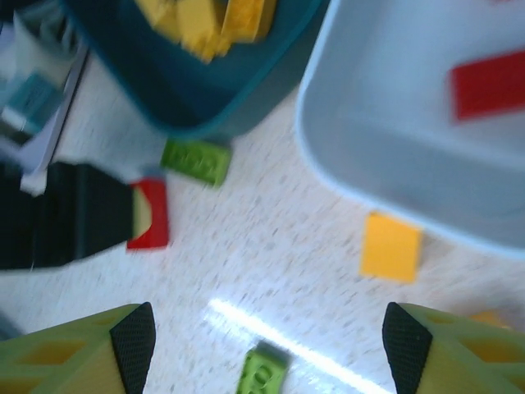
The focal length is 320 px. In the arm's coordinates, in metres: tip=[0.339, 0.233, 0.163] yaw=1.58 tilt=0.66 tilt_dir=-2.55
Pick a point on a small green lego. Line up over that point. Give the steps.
Small green lego: at (198, 159)
Where the gripper would land: (350, 262)
Offset right in the picture: about -0.122 m
Offset up in the picture: about 0.084 m
Picture right, in the arm's axes = (cos(yaw), sin(yaw)) = (cos(1.58), sin(1.58)) = (-0.009, 1.000)
Picture up, in the arm's axes = (-sin(yaw), cos(yaw)) = (-1.000, -0.009)
Move = offset right * picture right + offset up * picture up = -0.122 * (-0.009, 1.000) + 0.084 * (-1.000, -0.009) = (-0.083, -0.123) m
Target = tip + move = (0.339, 0.233) + (-0.083, -0.123) = (0.256, 0.110) m
Length of the move = sqrt((-0.083)^2 + (-0.123)^2) = 0.148 m
Already lined up (within 0.02 m)? 0.148 >= 0.02, so no
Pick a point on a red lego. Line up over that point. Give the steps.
Red lego: at (489, 86)
Where the gripper would land: (350, 262)
Offset right in the picture: about 0.085 m
Offset up in the picture: about 0.105 m
Picture right, in the arm's axes = (cos(yaw), sin(yaw)) = (cos(1.58), sin(1.58)) = (-0.009, 1.000)
Picture up, in the arm's axes = (-sin(yaw), cos(yaw)) = (-1.000, -0.009)
Move = offset right * picture right + offset up * picture up = 0.085 * (-0.009, 1.000) + 0.105 * (-1.000, -0.009) = (-0.106, 0.084) m
Target = tip + move = (0.339, 0.233) + (-0.106, 0.084) = (0.233, 0.317) m
Length of the move = sqrt((-0.106)^2 + 0.084^2) = 0.135 m
Already lined up (within 0.02 m)? 0.135 >= 0.02, so no
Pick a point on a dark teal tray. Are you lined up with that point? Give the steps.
Dark teal tray: at (194, 100)
Where the gripper would land: (350, 262)
Offset right in the picture: about -0.134 m
Offset up in the picture: about 0.140 m
Picture right, in the arm's axes = (cos(yaw), sin(yaw)) = (cos(1.58), sin(1.58)) = (-0.009, 1.000)
Picture up, in the arm's axes = (-sin(yaw), cos(yaw)) = (-1.000, -0.009)
Move = offset right * picture right + offset up * picture up = -0.134 * (-0.009, 1.000) + 0.140 * (-1.000, -0.009) = (-0.139, -0.135) m
Target = tip + move = (0.339, 0.233) + (-0.139, -0.135) = (0.200, 0.098) m
Length of the move = sqrt((-0.139)^2 + (-0.135)^2) = 0.194 m
Lined up (within 0.02 m)? 0.194 >= 0.02, so no
